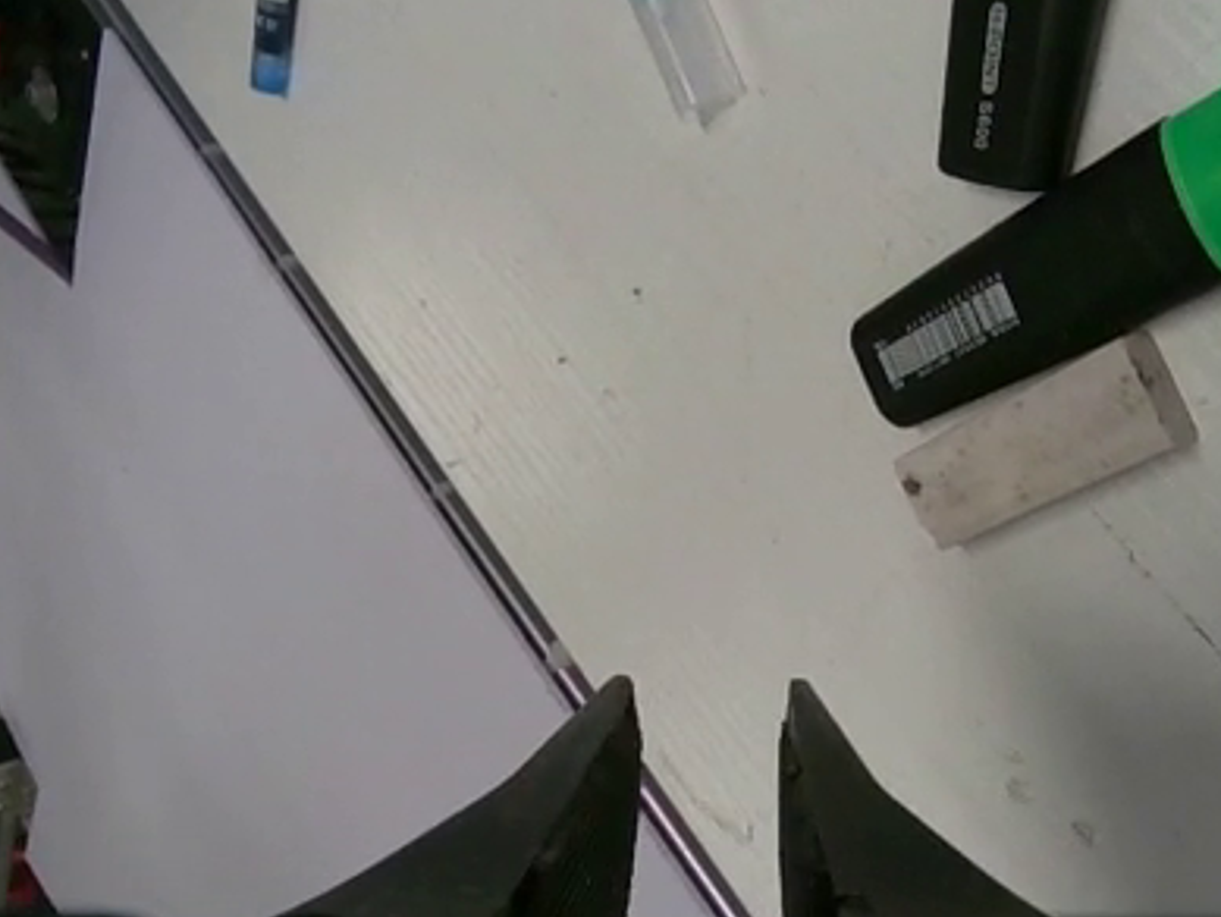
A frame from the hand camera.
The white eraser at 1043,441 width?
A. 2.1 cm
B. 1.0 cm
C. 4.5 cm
A. 2.1 cm

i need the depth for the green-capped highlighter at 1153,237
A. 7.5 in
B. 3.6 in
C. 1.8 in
A. 7.5 in

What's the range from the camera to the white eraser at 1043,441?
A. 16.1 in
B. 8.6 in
B. 8.6 in

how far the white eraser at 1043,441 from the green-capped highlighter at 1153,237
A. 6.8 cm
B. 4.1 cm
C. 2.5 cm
B. 4.1 cm

